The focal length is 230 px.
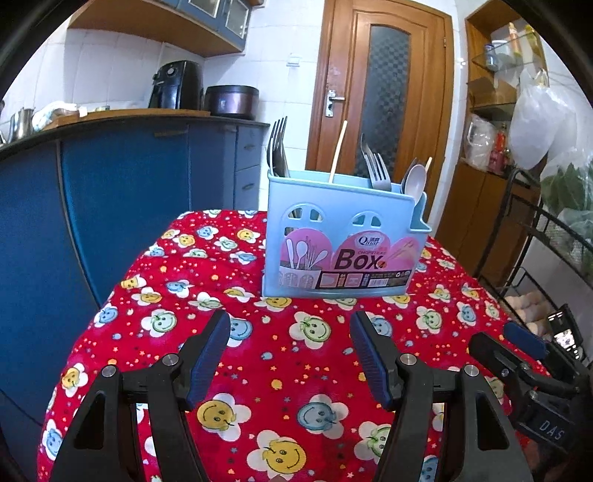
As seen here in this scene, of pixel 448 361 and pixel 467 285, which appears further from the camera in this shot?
pixel 467 285

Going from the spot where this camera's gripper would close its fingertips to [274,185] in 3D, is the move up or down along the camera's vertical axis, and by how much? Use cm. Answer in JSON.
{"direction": "up", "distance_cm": 9.6}

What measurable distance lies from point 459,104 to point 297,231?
5.127 ft

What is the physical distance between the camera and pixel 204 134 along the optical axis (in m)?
0.720

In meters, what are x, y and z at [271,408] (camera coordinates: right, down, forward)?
(-0.015, 0.116, 0.144)

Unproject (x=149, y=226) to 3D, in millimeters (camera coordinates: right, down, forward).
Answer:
(-417, -82, 576)

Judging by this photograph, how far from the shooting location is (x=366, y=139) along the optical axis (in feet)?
3.993

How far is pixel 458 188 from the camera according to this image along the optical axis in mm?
997

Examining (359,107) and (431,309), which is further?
(359,107)

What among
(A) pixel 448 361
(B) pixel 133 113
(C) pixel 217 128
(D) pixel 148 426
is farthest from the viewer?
(C) pixel 217 128

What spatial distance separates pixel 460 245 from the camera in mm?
937

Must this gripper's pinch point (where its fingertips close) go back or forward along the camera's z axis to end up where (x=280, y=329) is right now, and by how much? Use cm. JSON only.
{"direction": "forward", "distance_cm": 7.5}

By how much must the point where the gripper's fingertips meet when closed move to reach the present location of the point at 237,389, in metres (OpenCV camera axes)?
(-0.043, 0.071, 0.023)

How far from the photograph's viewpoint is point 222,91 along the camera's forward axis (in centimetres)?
93.9

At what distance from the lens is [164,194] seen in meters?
0.612

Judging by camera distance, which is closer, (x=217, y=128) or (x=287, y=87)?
(x=217, y=128)

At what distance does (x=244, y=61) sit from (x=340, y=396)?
1698 mm

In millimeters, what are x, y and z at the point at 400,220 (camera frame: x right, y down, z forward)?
(111, -35, 215)

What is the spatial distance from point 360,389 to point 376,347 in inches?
4.24

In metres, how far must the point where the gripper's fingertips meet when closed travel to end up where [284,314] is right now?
0.094

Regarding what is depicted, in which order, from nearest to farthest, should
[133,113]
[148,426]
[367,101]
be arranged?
[148,426] → [133,113] → [367,101]

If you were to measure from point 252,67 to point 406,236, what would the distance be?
152.4 centimetres

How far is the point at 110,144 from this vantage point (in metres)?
0.348

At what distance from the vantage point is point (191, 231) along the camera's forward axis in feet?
1.269

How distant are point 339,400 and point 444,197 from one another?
4.861 ft

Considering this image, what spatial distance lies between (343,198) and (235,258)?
0.186 metres

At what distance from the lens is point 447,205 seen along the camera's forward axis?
3.685 feet
